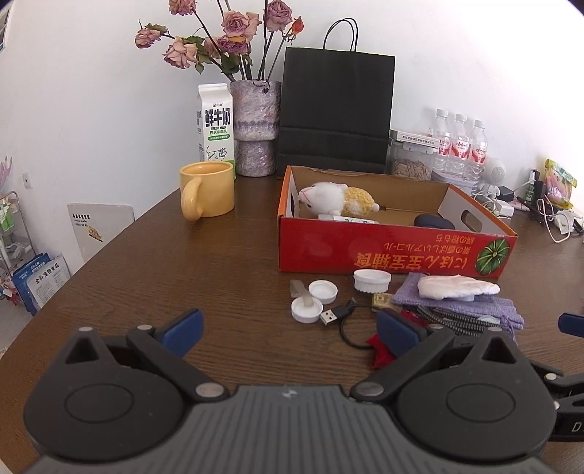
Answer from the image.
[INFO] sensor-to-red cardboard box seen at [394, 248] distance: 292 mm
[INFO] the plush toy seen at [336, 199] / the red cardboard box seen at [394, 248] distance: 109 mm
[INFO] straight-line distance the spot at [433, 256] to the spot at [391, 221]: 175 mm
[INFO] the spot at [504, 361]–the spot at [464, 112] distance: 783 mm
[INFO] estimated depth of the plush toy seen at [336, 199]: 359 mm
[INFO] farther of the spot at [504, 361] and the spot at [136, 147]: The spot at [136, 147]
[INFO] the spot at [391, 221] or the spot at [464, 112] farther away: The spot at [464, 112]
